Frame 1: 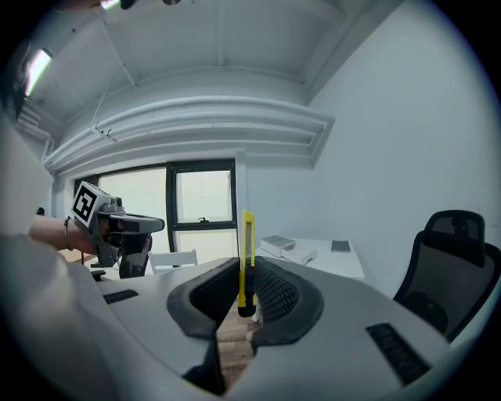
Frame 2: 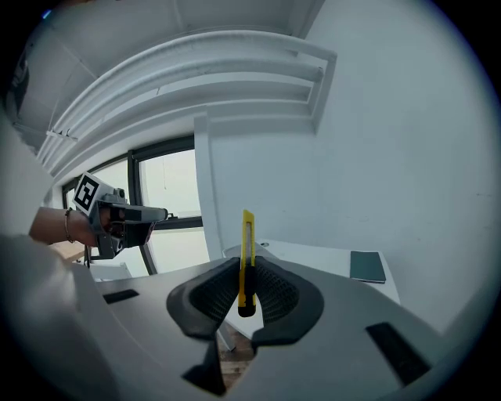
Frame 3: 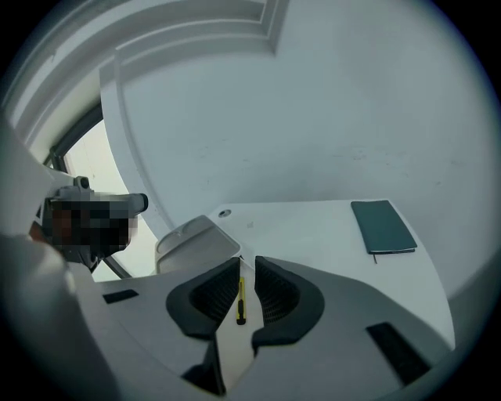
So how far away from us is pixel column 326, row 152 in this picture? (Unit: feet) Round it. 2
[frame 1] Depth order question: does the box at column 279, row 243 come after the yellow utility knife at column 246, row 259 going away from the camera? yes
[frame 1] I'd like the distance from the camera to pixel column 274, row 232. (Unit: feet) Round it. 4
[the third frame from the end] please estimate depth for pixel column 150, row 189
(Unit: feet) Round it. 5
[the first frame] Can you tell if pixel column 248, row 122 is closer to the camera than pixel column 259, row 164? yes
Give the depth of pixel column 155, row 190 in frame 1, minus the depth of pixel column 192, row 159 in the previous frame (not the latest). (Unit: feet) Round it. 1
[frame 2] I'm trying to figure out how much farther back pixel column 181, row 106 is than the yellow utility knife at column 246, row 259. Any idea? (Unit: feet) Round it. 2
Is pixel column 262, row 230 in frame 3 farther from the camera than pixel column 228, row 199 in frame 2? no
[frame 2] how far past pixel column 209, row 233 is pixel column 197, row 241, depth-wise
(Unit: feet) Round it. 1
